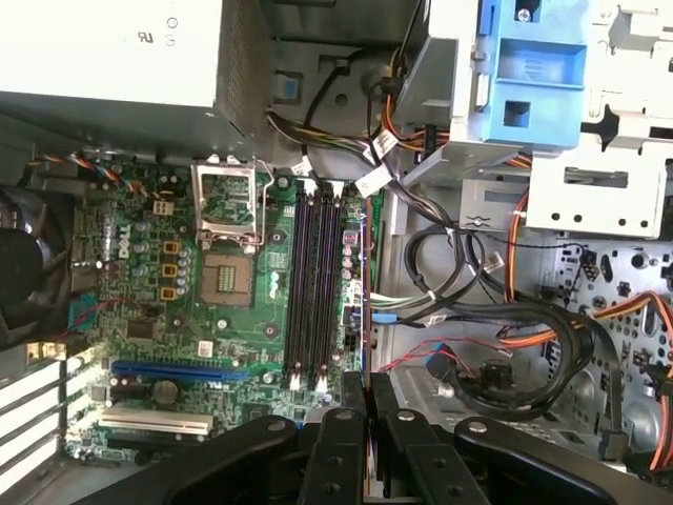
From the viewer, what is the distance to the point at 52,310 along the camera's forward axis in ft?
0.88

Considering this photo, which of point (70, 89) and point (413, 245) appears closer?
point (70, 89)

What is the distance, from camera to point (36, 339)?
262 mm

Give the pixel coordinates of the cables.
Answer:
[475,312]

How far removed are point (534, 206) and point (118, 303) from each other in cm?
31.0

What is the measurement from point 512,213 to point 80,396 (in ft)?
1.20

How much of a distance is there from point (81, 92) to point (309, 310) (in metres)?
0.21

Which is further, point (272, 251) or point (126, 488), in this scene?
point (272, 251)

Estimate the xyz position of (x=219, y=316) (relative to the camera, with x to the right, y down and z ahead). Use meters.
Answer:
(-0.095, 0.048, 0.335)

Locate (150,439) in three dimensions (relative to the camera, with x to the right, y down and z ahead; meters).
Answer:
(-0.151, 0.148, 0.334)

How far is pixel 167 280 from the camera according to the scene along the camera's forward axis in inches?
13.07

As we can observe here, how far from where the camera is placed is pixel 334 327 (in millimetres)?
334

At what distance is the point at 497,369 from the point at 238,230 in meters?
0.23

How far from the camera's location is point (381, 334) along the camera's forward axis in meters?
0.34

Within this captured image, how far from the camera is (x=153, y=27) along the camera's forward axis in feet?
0.60

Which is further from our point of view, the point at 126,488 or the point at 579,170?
the point at 579,170

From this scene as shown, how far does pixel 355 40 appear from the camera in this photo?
0.32m

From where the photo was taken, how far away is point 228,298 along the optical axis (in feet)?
1.09

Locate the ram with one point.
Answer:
(367, 305)
